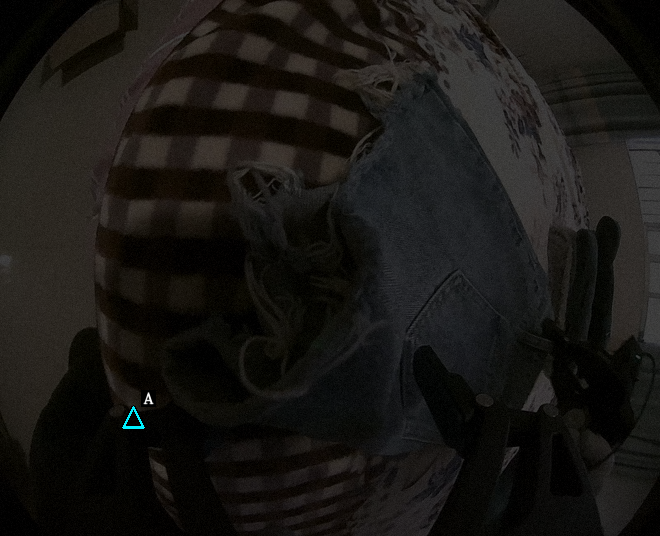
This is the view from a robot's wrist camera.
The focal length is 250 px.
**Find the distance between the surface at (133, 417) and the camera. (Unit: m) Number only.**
0.06

